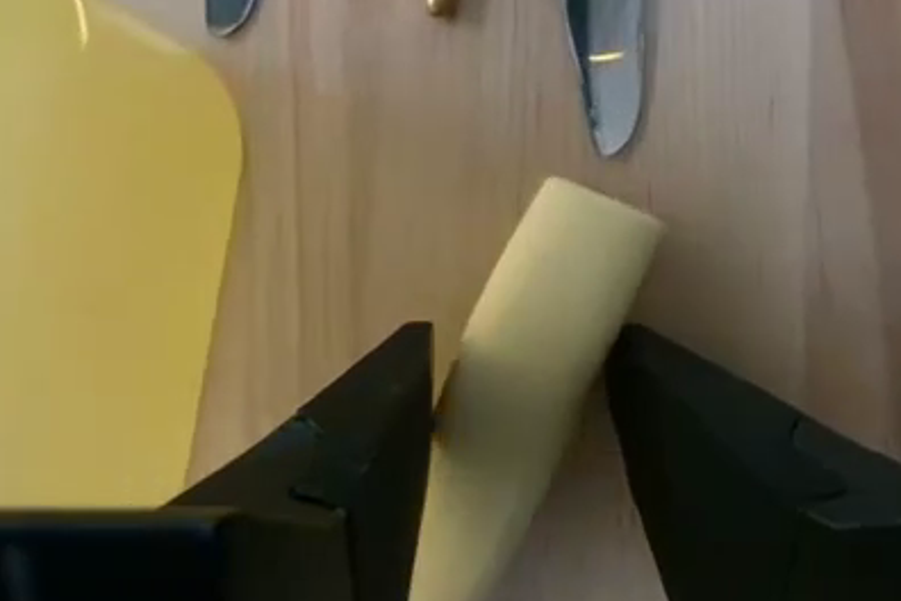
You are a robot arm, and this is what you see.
how far is the cream utensil at column 528, row 349 away from the gripper tips
Answer in a sentence. -> Distance is 0.016 meters.
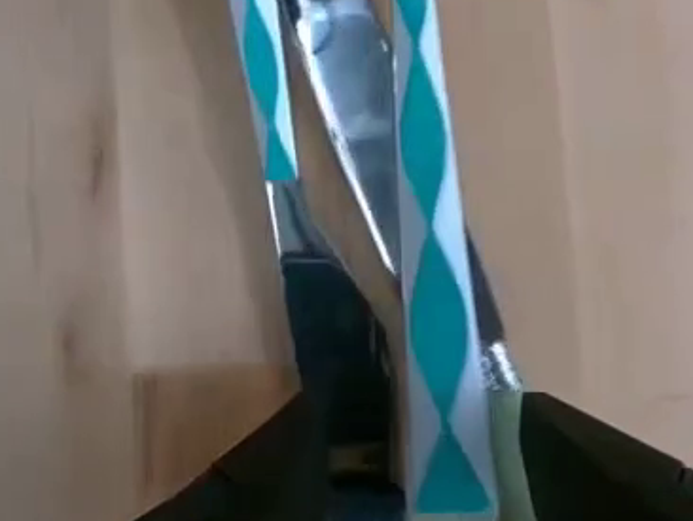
how far is the teal-and-white patterned utensil handle at column 434, row 252 away from the gripper tips
Answer in a sentence. -> Distance is 0.030 meters.
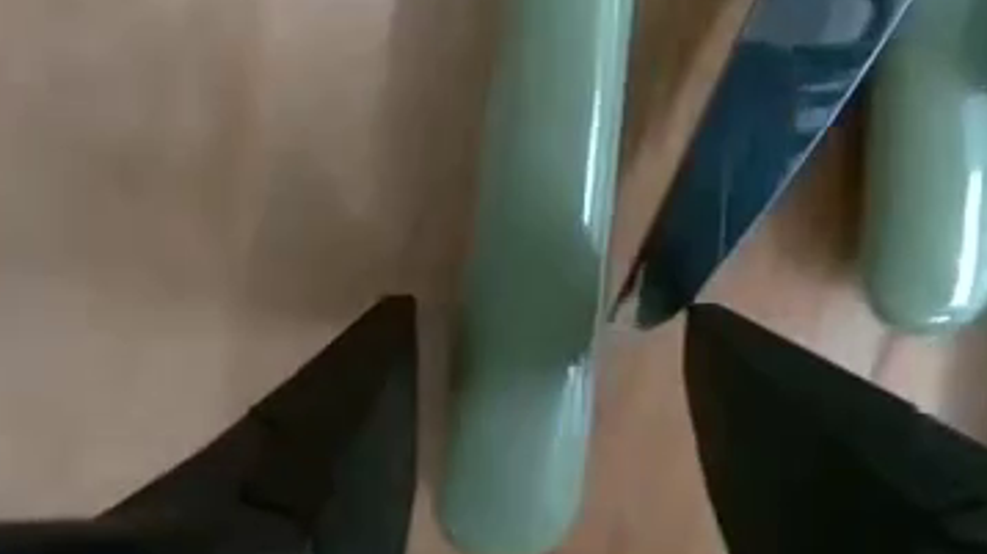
how far is the green-handled utensil at column 538, row 155 away from the gripper tips
Answer in a sentence. -> Distance is 0.024 meters.
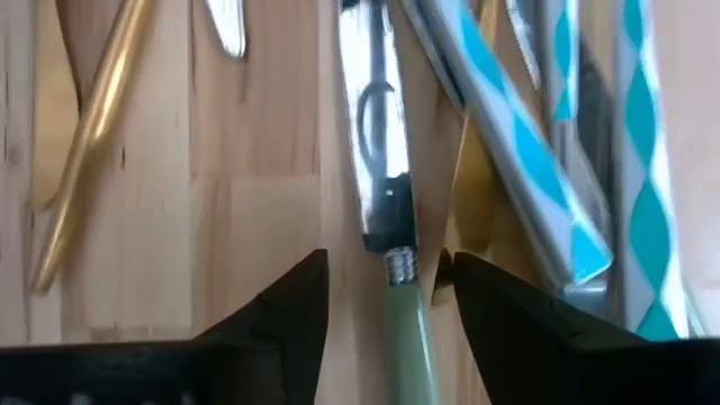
how far is the shiny blade at column 375, row 134 away from the gripper tips
Answer in a sentence. -> Distance is 0.041 meters.
